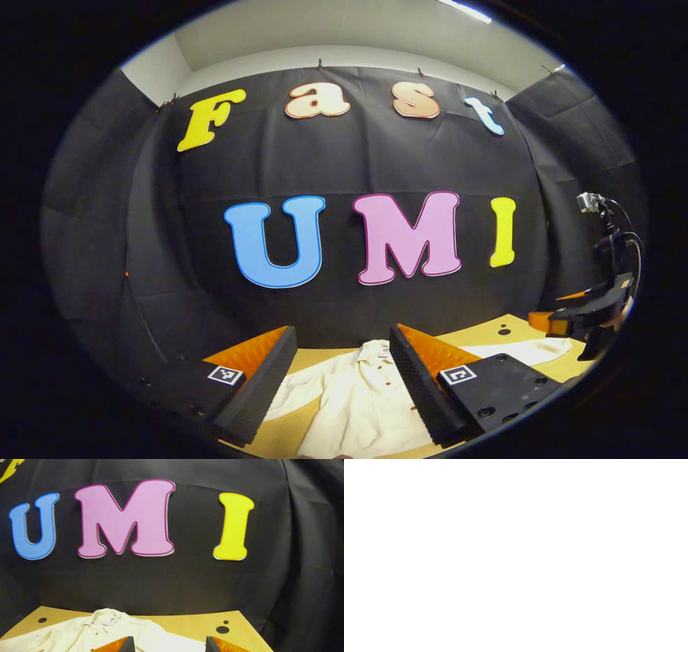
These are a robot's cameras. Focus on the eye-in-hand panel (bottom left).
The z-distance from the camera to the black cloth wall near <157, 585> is 22.6 inches.
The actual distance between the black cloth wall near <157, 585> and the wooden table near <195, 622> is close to 9.9 inches.
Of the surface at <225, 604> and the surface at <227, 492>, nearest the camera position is the surface at <227, 492>.
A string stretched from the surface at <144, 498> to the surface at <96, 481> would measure 8.0 inches.
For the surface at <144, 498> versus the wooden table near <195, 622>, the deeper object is the wooden table near <195, 622>.
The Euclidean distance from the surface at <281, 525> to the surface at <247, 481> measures 11.6 inches.
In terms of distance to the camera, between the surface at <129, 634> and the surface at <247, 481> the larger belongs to the surface at <247, 481>.
